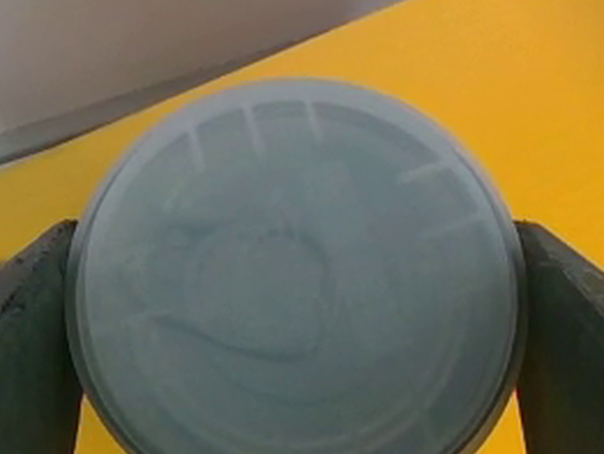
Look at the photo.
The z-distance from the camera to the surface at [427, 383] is 13.1 centimetres.
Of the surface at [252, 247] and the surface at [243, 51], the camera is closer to the surface at [252, 247].
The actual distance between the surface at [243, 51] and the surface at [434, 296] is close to 65.7 centimetres.
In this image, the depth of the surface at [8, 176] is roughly 29.8 centimetres.
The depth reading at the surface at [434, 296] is 13.1 centimetres.
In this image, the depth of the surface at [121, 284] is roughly 12.8 centimetres.
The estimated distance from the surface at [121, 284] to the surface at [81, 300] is 0.6 centimetres.
